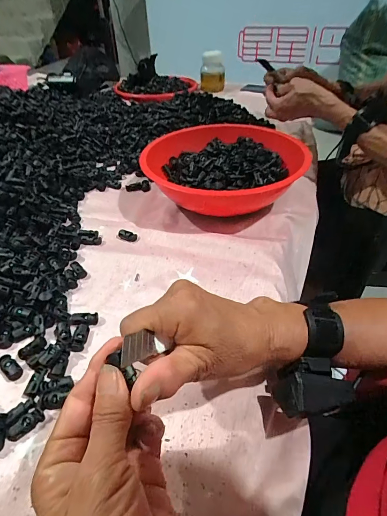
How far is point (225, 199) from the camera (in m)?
0.499
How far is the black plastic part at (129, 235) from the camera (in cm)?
48.1
